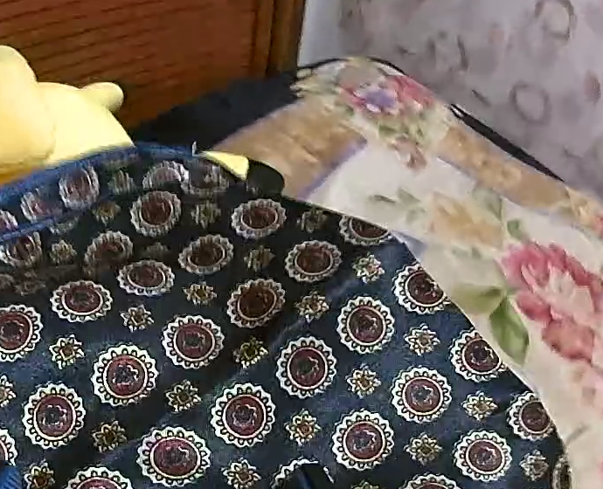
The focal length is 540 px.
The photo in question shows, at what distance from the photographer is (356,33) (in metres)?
1.92

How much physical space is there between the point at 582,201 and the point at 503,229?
11.97 inches

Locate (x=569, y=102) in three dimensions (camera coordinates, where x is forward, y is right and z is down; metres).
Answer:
(1.571, 0.886, -0.479)

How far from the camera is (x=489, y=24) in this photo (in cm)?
162.8

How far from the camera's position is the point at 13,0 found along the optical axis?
662 mm

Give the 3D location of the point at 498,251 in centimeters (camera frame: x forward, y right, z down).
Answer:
(72.5, 27.6, 0.1)

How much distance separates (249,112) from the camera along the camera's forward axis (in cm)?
87.4

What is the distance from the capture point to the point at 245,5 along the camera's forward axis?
1077 mm

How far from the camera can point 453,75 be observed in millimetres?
1779

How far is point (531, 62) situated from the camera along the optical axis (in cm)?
159.5

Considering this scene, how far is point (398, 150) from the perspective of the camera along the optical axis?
2.893ft

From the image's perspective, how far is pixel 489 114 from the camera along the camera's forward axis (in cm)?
175.5

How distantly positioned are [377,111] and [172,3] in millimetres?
418

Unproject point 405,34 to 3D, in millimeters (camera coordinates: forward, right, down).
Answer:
(1816, 403, -743)
